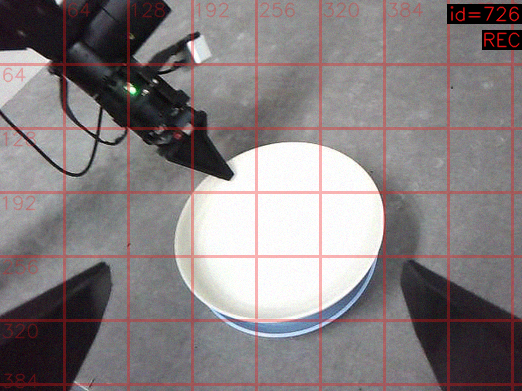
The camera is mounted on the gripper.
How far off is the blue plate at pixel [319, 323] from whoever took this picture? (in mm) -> about 351 mm
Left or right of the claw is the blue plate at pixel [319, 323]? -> right
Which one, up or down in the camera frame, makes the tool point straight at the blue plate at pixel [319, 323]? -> down
